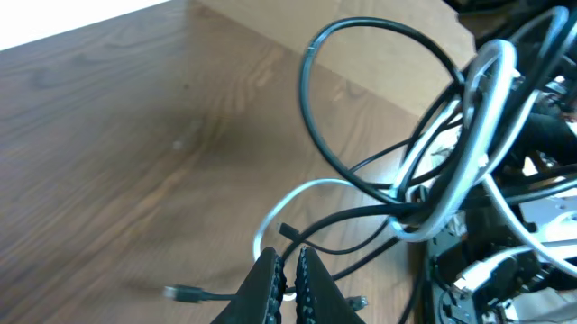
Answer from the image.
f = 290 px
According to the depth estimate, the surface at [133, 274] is 306 mm from the camera.
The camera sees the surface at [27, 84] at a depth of 419 mm.
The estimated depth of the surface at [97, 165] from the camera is 375 mm.
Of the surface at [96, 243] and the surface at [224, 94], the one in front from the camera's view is the surface at [96, 243].
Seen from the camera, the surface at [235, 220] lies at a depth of 399 mm.
